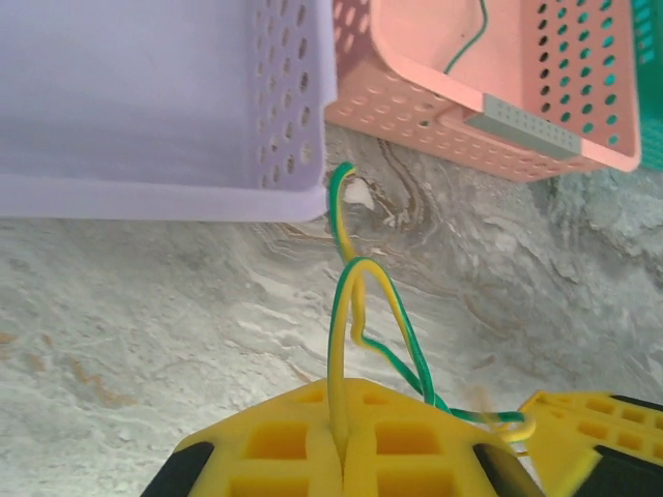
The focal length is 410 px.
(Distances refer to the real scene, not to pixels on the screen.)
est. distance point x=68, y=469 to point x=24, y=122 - 14.7 cm
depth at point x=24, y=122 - 17.3 cm
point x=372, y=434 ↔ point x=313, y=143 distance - 11.3 cm
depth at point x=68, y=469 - 16.6 cm
